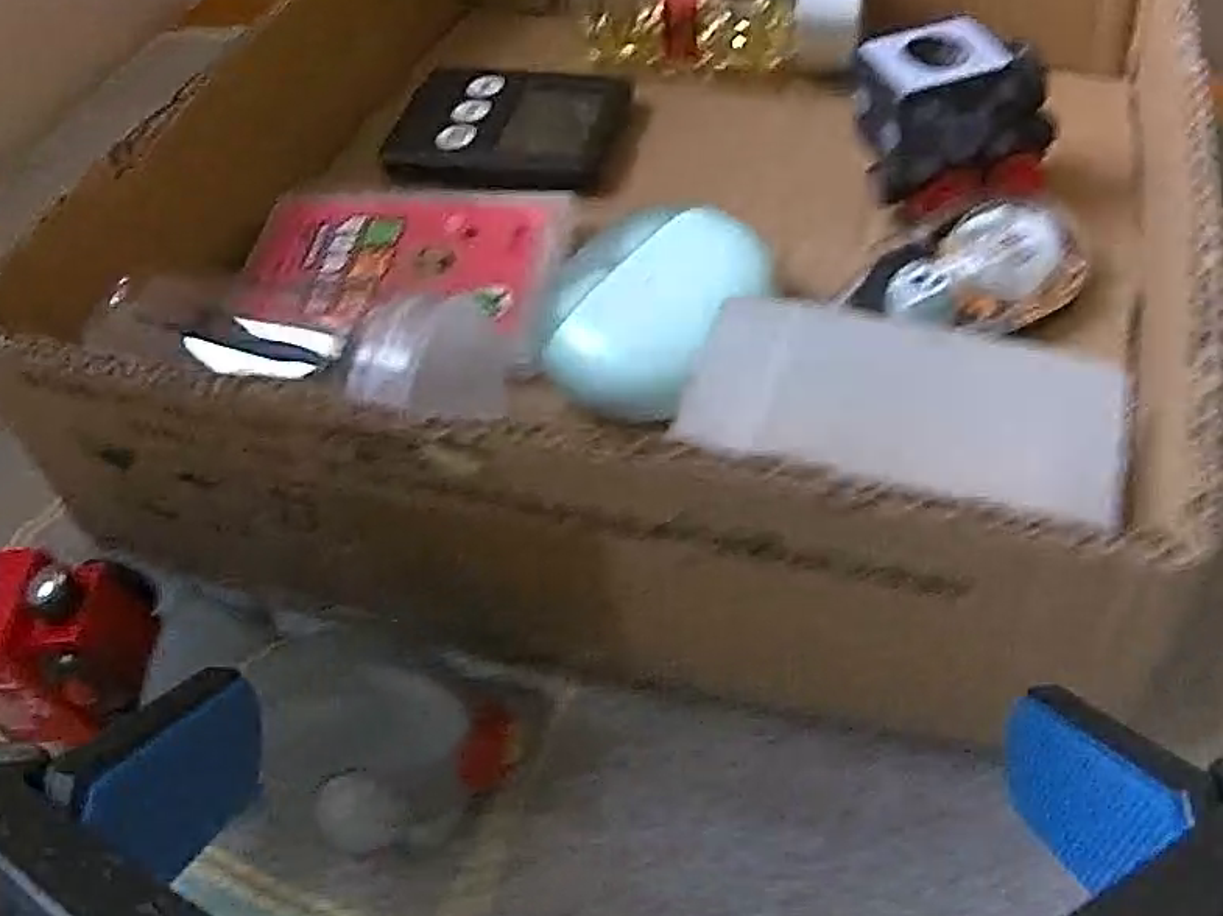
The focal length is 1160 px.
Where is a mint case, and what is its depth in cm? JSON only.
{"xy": [659, 310], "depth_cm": 25.4}
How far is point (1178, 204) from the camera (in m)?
0.230
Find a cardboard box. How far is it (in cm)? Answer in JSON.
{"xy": [680, 552], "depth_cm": 19.0}
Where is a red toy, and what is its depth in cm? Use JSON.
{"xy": [41, 641], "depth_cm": 20.5}
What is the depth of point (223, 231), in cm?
30.8
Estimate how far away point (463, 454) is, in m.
0.189
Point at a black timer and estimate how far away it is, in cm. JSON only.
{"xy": [511, 126], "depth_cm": 33.8}
